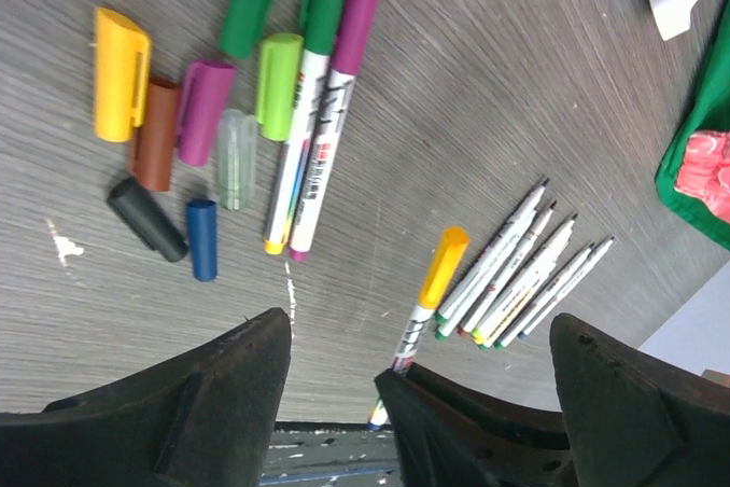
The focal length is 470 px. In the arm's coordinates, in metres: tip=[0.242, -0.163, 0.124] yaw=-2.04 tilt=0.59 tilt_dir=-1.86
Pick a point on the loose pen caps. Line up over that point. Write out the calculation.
Loose pen caps: pixel (157, 135)
Going straight down, the gripper lands at: (297, 171)
Gap right in the picture ≈ -0.047 m
Gap up in the picture ≈ 0.032 m
Picture right, in the arm's axes = (cos(yaw), sin(yaw)) = (cos(-2.04), sin(-2.04)) = (-0.452, -0.892)
Picture up, in the arm's axes = (-sin(yaw), cos(yaw)) = (0.892, -0.452)
Move = gap right × picture right + gap up × picture up = -0.047 × (-0.452, -0.892) + 0.032 × (0.892, -0.452) = (0.050, 0.027) m
New position = tip + move = (0.242, -0.163) + (0.050, 0.027) = (0.292, -0.136) m
Distance to move = √(0.050² + 0.027²) = 0.057 m
Already lined up (within 0.02 m)? 0.057 ≥ 0.02, so no
